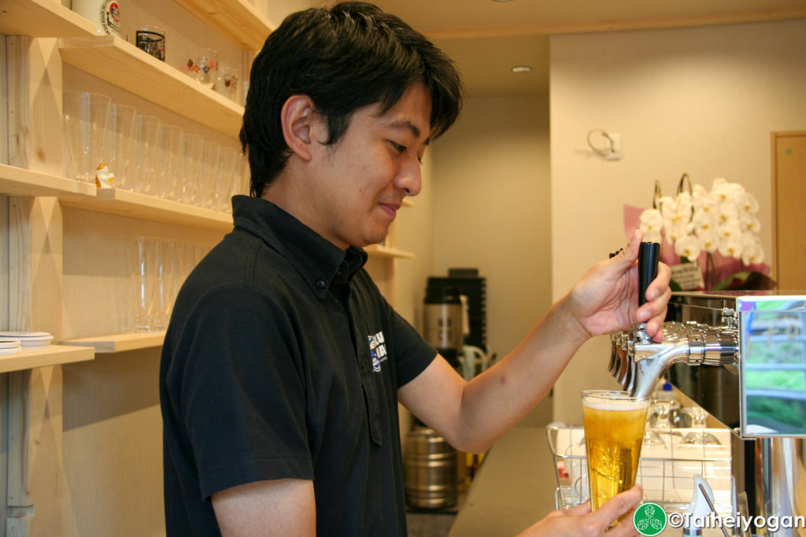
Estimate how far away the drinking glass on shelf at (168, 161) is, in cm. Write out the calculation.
Opposite edges: (174, 126), (162, 198)
Physical size ≈ 18.0 cm
Apparent size = √((174 − 162)² + (198 − 126)²) = 73 px
Focal length ≈ 700 px
Distance from the camera = focal length × physical size / apparent size = 700 × 18.0 / 73 = 172.6 cm
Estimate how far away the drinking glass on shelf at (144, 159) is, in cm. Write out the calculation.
Opposite edges: (149, 116), (140, 193)
Physical size ≈ 18.0 cm
Apparent size = √((149 − 140)² + (193 − 116)²) = 78 px
Distance from the camera = focal length × physical size / apparent size = 700 × 18.0 / 78 = 161.5 cm
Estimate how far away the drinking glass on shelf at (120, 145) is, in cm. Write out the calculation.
Opposite edges: (124, 104), (115, 187)
Physical size ≈ 18.3 cm
Apparent size = √((124 − 115)² + (187 − 104)²) = 83 px
Distance from the camera = focal length × physical size / apparent size = 700 × 18.3 / 83 = 154.3 cm
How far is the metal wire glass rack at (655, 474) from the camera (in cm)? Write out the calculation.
Opposite edges: (554, 465), (730, 471)
Physical size ≈ 33.1 cm
Apparent size = √((730 − 554)² + (471 − 465)²) = 176 px
Distance from the camera = focal length × physical size / apparent size = 700 × 33.1 / 176 = 131.6 cm
